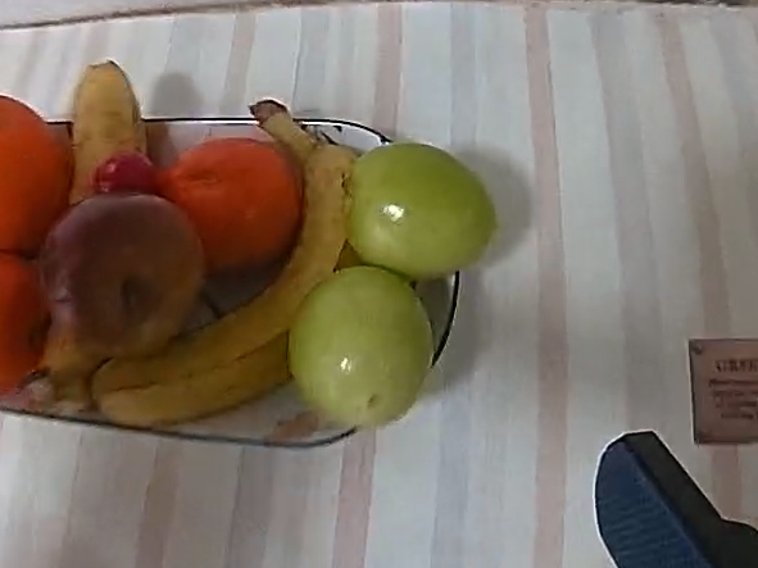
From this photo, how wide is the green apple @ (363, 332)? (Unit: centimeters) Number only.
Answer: 5.2
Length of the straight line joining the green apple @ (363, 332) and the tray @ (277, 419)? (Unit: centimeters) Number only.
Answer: 6.9
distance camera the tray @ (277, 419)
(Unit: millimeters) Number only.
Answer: 324
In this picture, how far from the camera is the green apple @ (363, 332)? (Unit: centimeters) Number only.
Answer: 28.0
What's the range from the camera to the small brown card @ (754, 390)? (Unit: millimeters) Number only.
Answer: 303
